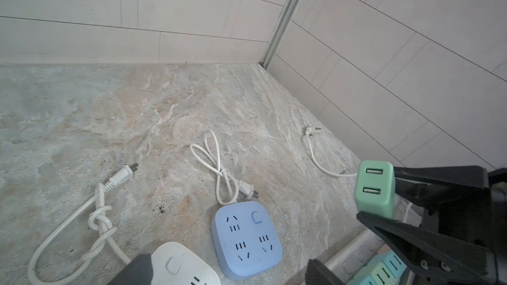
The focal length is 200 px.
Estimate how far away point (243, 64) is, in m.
0.755
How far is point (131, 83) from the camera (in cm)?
47.4
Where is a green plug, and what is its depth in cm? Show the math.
Position in the image: (374, 193)
Edges: (372, 213), (377, 161)
Size in the image = sqrt((377 - 372)**2 + (213 - 161)**2) = 52 px
True size ~ 4.4 cm
Distance from the camera = focal length * true size / size in the image = 200 * 4.4 / 52 = 16.9 cm
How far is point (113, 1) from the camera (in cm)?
44.0
